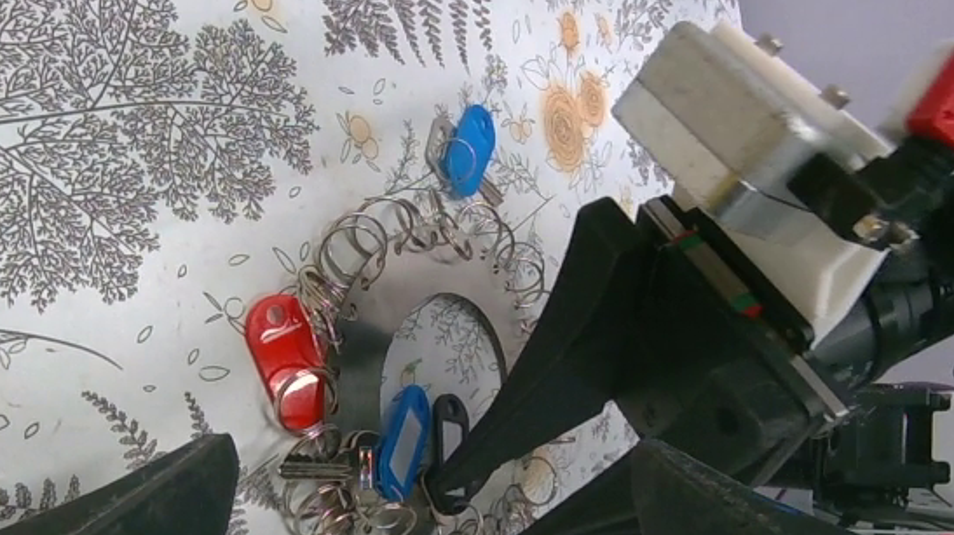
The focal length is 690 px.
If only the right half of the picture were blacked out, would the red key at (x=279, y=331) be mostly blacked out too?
No.

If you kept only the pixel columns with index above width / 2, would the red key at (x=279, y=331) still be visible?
No.

